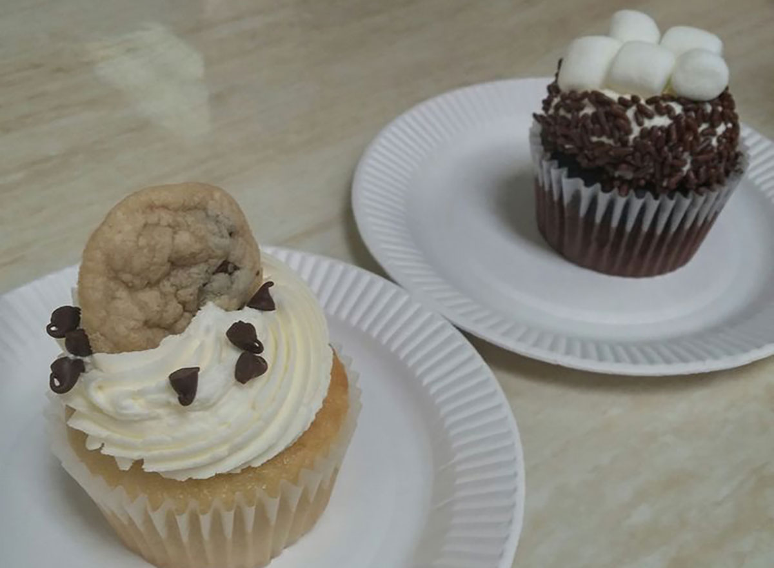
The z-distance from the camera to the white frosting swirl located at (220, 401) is 31.4cm.
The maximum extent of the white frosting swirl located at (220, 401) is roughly 6.2cm.
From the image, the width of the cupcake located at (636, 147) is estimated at 6.8cm.
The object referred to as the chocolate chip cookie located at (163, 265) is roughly 4.6cm long.
